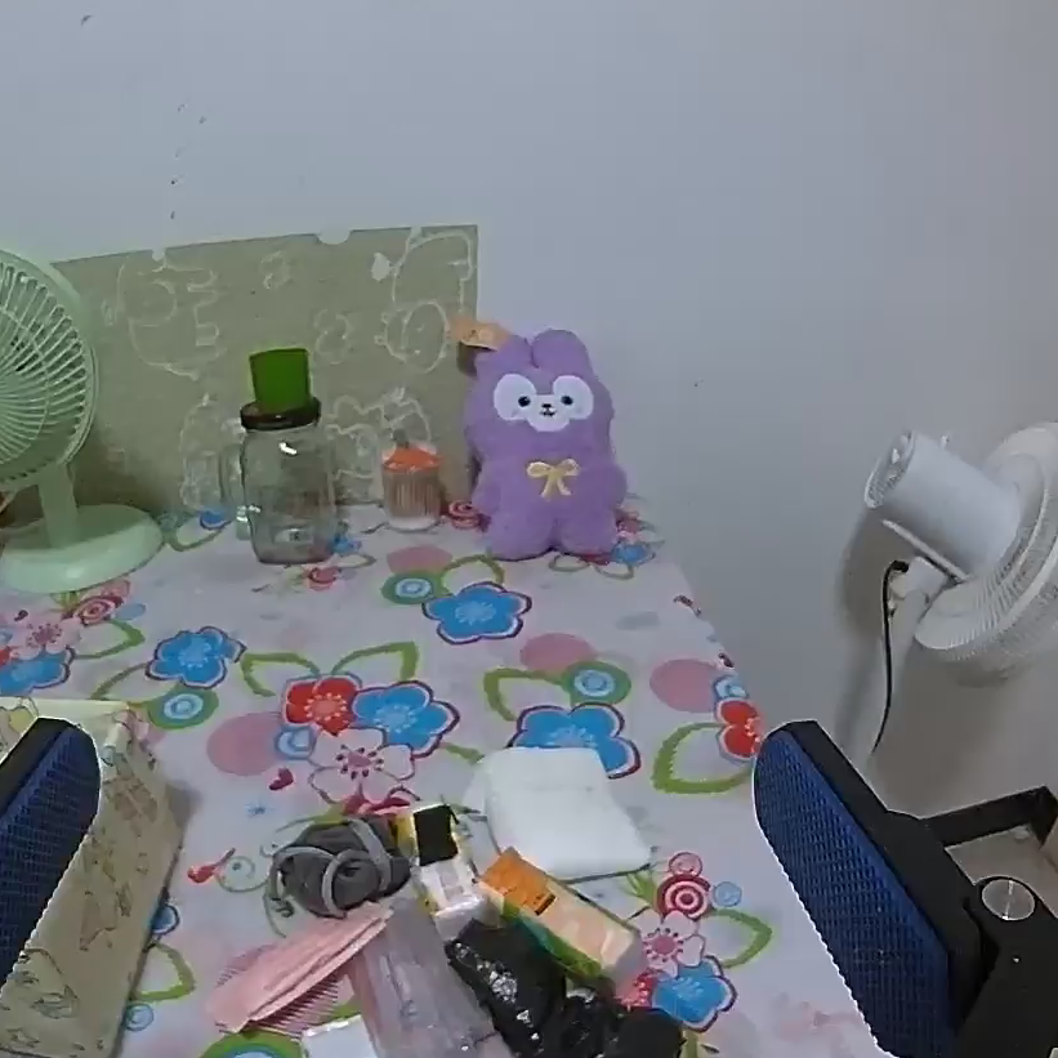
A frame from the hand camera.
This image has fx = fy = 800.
**If the picture were reflected across its vertical centre line, is the grey bundled sock at pixel column 336, row 862 then to the right or left of the white floor fan? Format: JSON**
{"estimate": "right"}

**Suppose the white plug got nudged directly toward the white floor fan. Would it move to the right or left in the image? Format: JSON**
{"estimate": "right"}

**If the purple plush rabbit and the white plug traded places in a tray, with the purple plush rabbit moving to where the white plug is, which way in the image would the purple plush rabbit move, right or left? Format: JSON**
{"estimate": "left"}

**To move the grey bundled sock at pixel column 336, row 862 farther from the middle of the picture, which way would it have to go, right or left? Format: JSON**
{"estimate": "left"}

**Which of the purple plush rabbit or the white plug would a ball rolled straight from the camera at constant speed take longer to hit, if aimed at each in turn? Format: JSON**
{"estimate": "the purple plush rabbit"}

**A robot reported the white plug as the less distant object compared with the white floor fan. Was that report accurate? Format: JSON**
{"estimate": "yes"}

